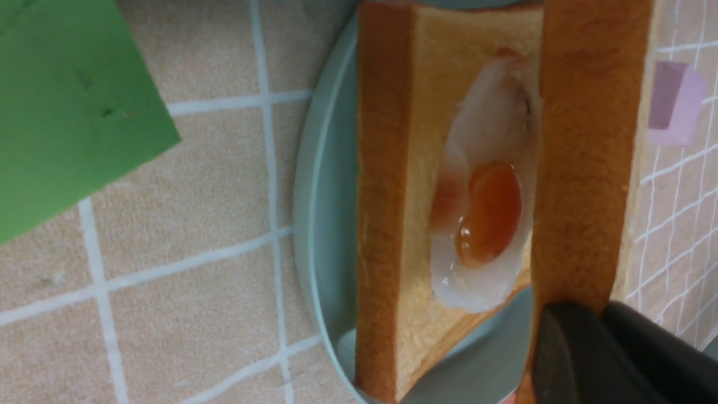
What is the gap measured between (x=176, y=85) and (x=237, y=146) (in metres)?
0.02

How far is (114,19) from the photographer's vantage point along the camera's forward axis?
94mm

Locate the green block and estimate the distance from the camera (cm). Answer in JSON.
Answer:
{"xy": [50, 100], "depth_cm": 8.9}

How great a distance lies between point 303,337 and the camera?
0.589 feet

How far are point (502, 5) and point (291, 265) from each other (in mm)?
124

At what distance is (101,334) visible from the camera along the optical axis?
0.14 m

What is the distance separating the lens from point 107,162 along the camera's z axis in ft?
0.32

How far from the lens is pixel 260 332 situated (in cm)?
16.8

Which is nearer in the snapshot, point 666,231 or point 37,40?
point 37,40

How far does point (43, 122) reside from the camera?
0.09 m

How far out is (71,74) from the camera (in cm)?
9.1

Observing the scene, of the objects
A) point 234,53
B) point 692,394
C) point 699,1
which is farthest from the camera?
point 699,1

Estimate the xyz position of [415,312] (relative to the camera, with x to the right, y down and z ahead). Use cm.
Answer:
(1.7, 3.3, 16.8)

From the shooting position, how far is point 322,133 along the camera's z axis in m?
0.15

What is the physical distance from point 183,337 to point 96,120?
0.248 ft

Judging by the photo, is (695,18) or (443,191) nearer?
(443,191)

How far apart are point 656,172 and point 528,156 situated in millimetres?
218

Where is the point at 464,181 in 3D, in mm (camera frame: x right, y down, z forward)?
(32, -6, 168)
